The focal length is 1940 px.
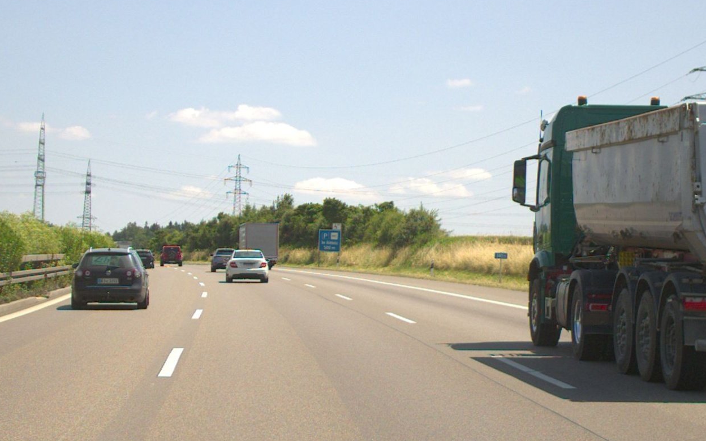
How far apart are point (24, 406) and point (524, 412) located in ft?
14.9

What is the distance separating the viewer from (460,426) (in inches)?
635

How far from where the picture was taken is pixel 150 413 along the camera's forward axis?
1705 cm

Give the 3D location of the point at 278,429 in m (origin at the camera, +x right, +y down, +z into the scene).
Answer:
(-0.61, 1.69, 15.73)

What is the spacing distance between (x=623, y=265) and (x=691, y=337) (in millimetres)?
7726

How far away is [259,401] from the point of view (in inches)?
728

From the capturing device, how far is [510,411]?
17618 millimetres

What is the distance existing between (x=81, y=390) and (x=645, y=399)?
561 cm

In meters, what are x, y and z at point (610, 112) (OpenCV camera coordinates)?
(3.77, -1.58, 28.61)

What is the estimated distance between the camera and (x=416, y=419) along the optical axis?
16787 mm

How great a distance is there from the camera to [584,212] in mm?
28495

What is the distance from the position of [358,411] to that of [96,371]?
5.71 metres

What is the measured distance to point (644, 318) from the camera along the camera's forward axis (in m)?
24.5

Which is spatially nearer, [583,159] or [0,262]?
[583,159]

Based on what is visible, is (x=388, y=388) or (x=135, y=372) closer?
(x=388, y=388)

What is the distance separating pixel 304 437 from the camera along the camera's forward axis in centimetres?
1506

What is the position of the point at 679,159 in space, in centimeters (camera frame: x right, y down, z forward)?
(361, -67, 2155)

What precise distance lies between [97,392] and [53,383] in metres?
0.92

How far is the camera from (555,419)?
55.5ft

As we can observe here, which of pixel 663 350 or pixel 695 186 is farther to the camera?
pixel 663 350

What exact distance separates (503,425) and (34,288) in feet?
112

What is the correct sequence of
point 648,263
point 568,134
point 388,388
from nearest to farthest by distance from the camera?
point 388,388, point 648,263, point 568,134

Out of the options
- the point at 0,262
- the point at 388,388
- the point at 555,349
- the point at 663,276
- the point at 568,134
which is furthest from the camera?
the point at 0,262
